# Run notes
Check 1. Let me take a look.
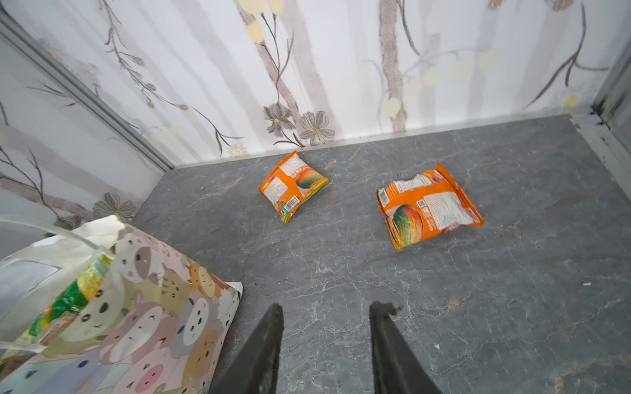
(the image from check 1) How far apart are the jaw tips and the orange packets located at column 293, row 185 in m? 0.419
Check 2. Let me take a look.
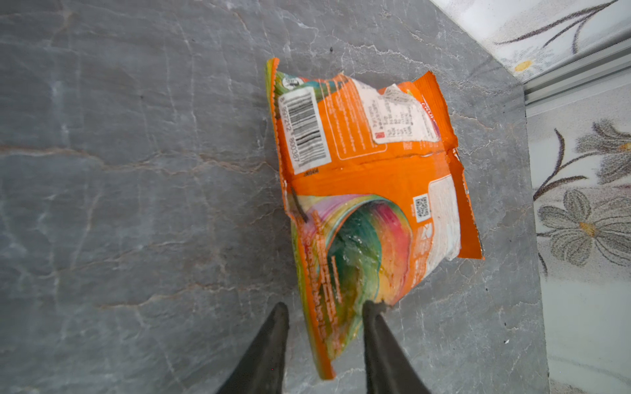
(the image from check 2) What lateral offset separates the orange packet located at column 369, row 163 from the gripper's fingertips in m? right by 0.022
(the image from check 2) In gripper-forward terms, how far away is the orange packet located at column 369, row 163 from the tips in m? 0.032
